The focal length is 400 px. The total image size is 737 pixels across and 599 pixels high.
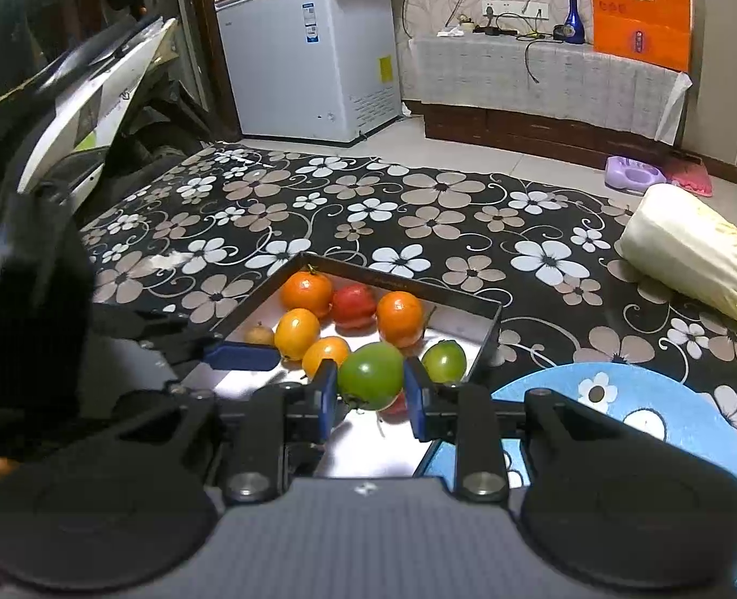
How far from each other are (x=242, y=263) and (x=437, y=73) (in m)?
1.59

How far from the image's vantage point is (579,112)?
134.2 cm

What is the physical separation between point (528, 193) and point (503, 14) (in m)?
1.75

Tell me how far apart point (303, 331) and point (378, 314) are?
0.06 meters

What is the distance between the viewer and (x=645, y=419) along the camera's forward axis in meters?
0.20

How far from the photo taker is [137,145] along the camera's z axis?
3.537 feet

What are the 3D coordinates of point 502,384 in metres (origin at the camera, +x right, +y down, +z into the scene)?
(0.091, 0.059, 0.260)

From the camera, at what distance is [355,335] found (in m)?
0.31

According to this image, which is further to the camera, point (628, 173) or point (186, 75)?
point (186, 75)

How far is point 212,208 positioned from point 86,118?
750mm

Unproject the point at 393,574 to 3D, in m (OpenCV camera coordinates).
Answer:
(0.003, 0.034, 0.041)

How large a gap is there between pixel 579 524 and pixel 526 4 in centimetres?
215.4

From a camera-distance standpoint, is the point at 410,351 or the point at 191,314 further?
the point at 191,314

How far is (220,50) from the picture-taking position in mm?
1851

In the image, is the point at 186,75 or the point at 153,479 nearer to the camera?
the point at 153,479

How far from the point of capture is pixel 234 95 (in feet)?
6.68

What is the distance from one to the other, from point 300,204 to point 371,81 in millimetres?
1667

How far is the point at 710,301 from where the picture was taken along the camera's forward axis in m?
0.26

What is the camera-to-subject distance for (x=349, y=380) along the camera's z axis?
14.1 centimetres

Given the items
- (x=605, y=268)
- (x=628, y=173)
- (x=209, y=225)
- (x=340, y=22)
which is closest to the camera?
(x=605, y=268)

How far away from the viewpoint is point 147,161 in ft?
3.66

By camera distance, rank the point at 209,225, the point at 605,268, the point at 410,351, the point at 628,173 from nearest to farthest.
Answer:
the point at 410,351 → the point at 605,268 → the point at 209,225 → the point at 628,173

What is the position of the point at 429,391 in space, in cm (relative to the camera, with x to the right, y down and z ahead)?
(1.7, 2.6, 11.0)
